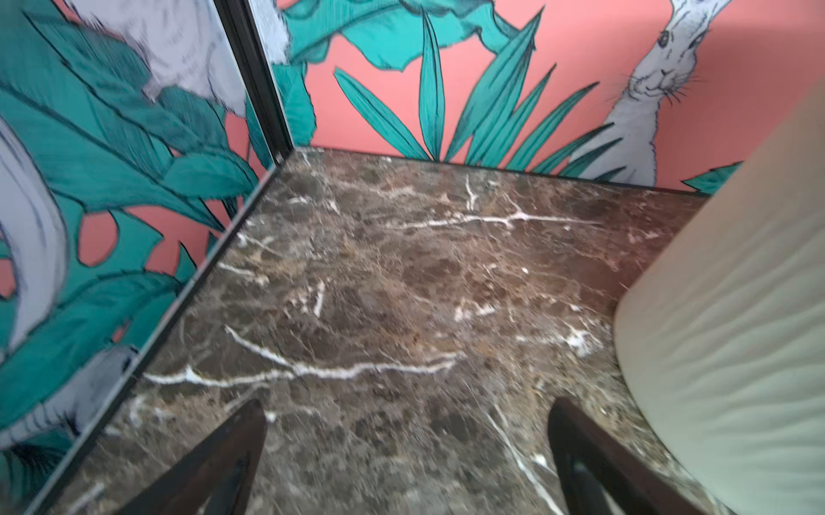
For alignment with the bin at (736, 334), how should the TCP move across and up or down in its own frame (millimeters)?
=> 195mm to the right; 30mm down
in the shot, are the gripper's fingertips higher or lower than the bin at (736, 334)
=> Lower
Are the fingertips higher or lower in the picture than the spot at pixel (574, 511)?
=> Higher
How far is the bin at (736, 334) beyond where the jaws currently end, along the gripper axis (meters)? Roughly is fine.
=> Roughly 0.07m
